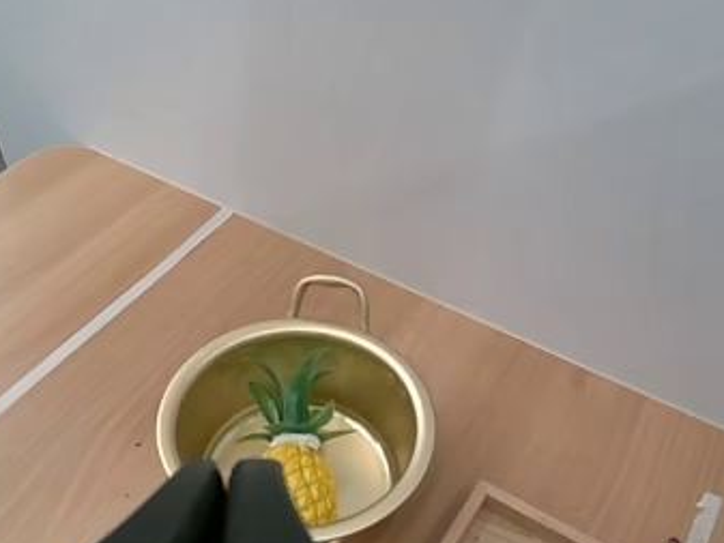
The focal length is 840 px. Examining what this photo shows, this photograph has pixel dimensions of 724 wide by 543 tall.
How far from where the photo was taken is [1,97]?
84.9cm

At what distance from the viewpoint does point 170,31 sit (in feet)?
2.14

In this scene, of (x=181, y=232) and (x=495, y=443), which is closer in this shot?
(x=495, y=443)

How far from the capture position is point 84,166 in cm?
79.5

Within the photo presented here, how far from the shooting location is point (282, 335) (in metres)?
0.55

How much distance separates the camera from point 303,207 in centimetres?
69.8

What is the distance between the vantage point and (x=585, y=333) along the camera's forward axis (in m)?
0.61

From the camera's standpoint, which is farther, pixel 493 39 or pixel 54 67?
pixel 54 67

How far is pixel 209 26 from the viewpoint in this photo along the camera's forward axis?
0.63m

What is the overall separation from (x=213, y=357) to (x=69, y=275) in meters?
0.21

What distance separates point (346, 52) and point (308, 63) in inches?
1.49

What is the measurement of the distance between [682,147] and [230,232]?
0.39m

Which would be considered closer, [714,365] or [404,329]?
[714,365]

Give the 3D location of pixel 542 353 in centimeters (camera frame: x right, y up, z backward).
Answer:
(13.7, -6.2, -64.2)

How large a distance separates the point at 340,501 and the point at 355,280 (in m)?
0.22

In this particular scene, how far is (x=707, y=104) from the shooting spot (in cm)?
46.0

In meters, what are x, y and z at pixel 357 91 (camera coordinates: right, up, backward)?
(-0.004, 0.128, -0.589)

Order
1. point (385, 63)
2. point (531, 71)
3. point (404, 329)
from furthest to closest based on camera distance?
point (404, 329) > point (385, 63) > point (531, 71)

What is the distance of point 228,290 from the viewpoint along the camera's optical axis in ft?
2.22

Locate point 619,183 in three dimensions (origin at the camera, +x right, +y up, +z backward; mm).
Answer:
(158, 55, -520)

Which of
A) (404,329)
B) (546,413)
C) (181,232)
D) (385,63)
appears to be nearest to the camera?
(385,63)

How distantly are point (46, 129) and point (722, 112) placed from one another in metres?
0.65

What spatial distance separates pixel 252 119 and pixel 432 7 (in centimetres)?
20.5
